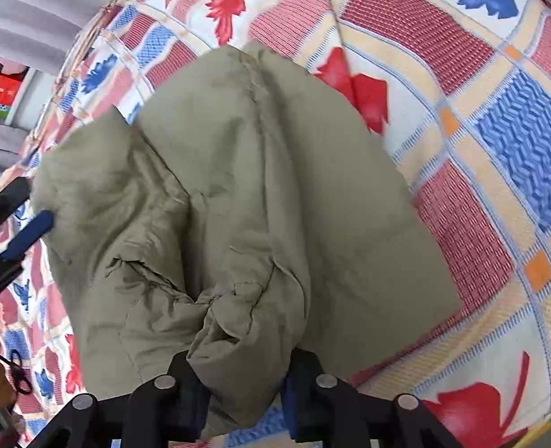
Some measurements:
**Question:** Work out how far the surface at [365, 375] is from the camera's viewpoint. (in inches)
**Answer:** 5.5

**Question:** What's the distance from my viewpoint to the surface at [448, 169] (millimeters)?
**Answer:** 156

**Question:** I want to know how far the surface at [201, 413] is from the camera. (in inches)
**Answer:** 2.5

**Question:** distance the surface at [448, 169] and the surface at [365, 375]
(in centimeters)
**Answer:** 14.2

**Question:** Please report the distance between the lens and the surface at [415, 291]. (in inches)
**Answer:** 5.1

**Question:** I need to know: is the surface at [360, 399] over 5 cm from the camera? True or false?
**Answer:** true

